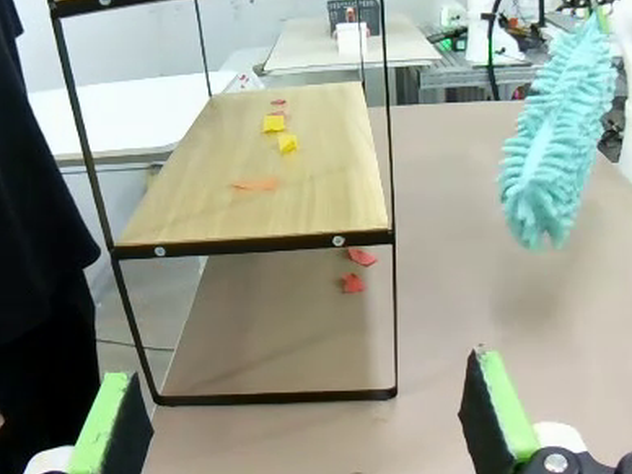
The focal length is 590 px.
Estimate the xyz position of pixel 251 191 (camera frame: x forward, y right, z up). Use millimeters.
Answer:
(469, -52, 37)

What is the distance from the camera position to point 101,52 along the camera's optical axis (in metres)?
2.53

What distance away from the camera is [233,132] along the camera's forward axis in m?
0.59

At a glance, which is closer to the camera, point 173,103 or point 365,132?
point 365,132

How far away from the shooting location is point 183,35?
3343 millimetres

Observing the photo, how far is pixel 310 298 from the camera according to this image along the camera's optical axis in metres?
0.61

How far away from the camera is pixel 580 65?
0.54m

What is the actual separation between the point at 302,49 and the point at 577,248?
164.7 centimetres

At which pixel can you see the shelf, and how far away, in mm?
[266,166], 512 mm

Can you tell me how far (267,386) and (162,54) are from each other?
10.743ft

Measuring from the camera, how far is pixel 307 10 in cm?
330.4

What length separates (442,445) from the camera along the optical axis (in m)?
0.42

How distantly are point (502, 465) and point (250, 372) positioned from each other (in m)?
0.42

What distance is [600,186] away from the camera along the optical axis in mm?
777

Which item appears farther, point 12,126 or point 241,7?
point 241,7

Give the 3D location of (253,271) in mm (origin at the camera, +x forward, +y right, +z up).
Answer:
(669, -71, -39)

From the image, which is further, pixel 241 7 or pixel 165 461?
pixel 241 7

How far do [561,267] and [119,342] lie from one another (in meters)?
1.69
